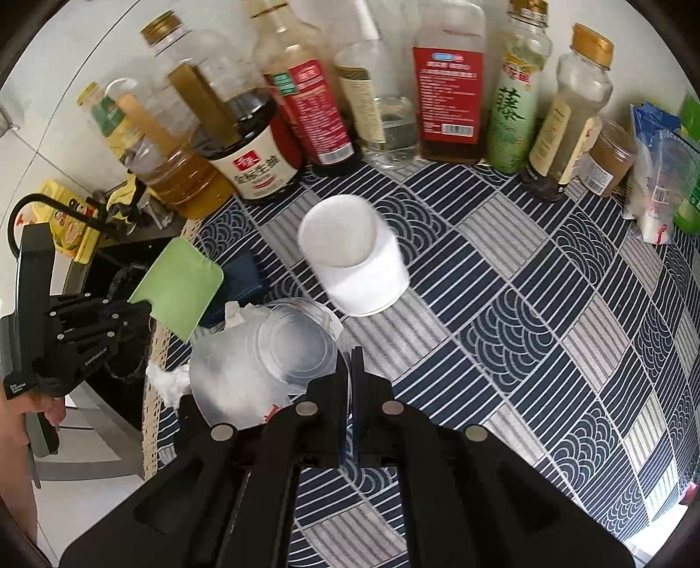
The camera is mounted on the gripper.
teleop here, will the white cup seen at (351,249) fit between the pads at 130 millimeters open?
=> yep
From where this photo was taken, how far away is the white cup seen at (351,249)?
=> 16.0 centimeters
